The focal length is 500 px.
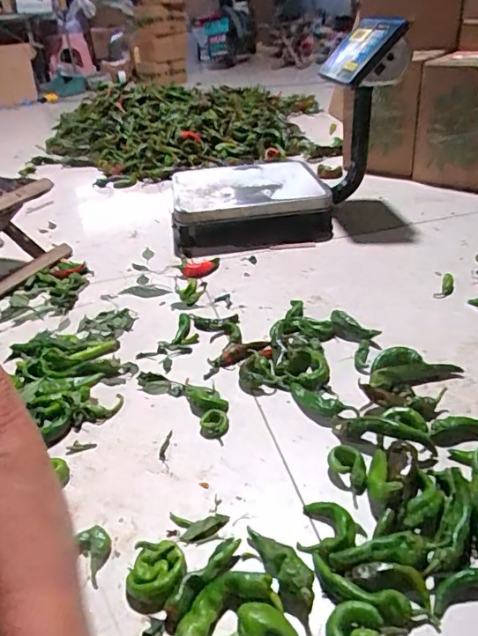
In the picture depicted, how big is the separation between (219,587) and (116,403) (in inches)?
12.28

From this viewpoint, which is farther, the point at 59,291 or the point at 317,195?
the point at 317,195

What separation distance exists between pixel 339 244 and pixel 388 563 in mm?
701

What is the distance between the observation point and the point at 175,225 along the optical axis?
47.63 inches

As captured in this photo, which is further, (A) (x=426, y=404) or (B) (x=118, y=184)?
(B) (x=118, y=184)

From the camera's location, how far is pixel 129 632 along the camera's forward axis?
0.433m

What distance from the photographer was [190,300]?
0.894 metres

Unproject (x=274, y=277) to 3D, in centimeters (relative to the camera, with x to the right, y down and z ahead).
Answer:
(6.9, -7.7, 95.9)

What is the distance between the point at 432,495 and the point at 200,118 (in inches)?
58.62

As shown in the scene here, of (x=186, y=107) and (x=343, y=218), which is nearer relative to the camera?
(x=343, y=218)

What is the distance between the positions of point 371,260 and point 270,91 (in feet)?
6.049

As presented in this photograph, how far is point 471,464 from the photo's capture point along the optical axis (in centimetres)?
53.6

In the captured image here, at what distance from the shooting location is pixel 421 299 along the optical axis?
0.828 meters

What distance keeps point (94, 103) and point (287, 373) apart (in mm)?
1979

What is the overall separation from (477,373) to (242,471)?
1.146 ft

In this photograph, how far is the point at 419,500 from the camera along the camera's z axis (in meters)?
0.475

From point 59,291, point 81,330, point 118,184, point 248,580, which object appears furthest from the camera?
point 118,184

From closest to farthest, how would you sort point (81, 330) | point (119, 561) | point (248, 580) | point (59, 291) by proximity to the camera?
point (248, 580) < point (119, 561) < point (81, 330) < point (59, 291)

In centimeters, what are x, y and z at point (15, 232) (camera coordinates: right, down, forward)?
(-48.1, -18.3, 107.2)

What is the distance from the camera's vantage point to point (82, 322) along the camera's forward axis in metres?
0.864

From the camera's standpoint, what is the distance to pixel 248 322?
823 millimetres

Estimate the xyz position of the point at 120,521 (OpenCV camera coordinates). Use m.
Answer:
(-0.125, 0.215, 0.523)

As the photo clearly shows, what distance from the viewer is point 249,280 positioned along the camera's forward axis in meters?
0.951
